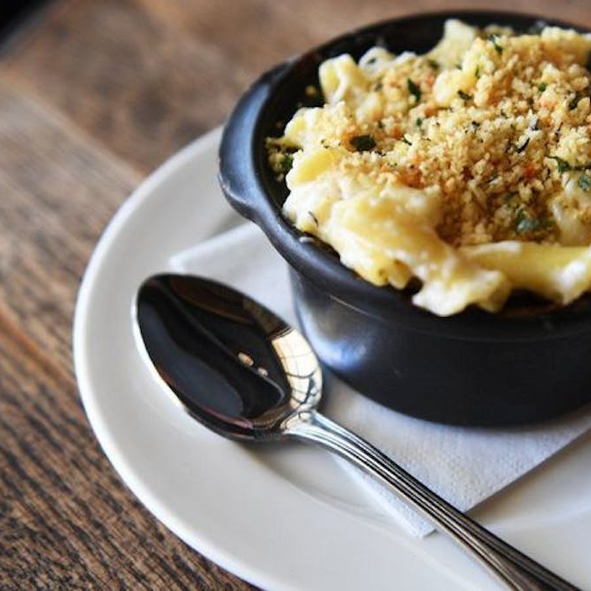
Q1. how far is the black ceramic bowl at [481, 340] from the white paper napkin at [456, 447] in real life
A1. About 4.9 cm.

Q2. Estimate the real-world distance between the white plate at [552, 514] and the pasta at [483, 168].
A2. About 9.1 cm.

